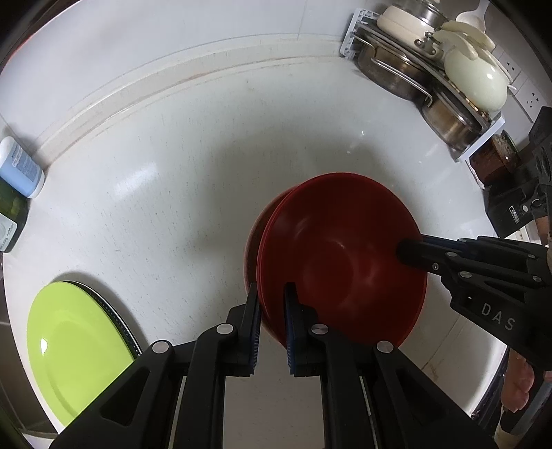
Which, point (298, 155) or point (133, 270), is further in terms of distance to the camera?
point (298, 155)

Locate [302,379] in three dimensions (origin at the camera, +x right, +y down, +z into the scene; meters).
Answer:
(0.027, 0.139, 0.169)

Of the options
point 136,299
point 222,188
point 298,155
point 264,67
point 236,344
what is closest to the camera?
point 236,344

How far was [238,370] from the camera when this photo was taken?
0.066m

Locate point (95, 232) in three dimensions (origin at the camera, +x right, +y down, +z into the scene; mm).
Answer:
(-214, -2, 188)

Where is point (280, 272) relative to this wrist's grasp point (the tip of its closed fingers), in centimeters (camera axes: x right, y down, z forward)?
(0.5, -1.0, 0.8)

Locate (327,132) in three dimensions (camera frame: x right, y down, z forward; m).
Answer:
(0.078, -0.147, 0.273)

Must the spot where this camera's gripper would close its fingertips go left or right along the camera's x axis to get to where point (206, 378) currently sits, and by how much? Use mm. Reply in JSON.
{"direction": "left", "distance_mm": 20}

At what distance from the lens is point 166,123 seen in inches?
9.79

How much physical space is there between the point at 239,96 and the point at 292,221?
0.260 meters

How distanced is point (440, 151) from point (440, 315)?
1.074ft

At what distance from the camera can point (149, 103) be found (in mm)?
261

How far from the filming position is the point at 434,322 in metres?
0.200

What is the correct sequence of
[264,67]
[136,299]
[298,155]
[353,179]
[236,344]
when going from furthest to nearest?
[264,67] > [298,155] > [136,299] > [353,179] > [236,344]

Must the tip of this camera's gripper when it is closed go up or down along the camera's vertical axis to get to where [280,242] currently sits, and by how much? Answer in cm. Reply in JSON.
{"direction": "up", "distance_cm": 3.0}

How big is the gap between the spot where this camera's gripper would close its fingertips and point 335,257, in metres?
0.064

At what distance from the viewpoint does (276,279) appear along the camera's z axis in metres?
0.133

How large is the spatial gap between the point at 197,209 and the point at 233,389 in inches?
7.29

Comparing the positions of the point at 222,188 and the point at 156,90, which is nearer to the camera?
the point at 222,188

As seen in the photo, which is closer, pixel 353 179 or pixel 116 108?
pixel 353 179

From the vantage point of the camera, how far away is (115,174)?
0.703ft

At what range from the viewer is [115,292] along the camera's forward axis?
0.172m

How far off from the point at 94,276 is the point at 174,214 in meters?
0.123

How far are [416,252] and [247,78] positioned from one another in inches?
14.57

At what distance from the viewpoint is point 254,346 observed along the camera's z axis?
0.245ft

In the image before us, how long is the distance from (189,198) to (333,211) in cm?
15.1

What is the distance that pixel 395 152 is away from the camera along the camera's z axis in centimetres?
28.2
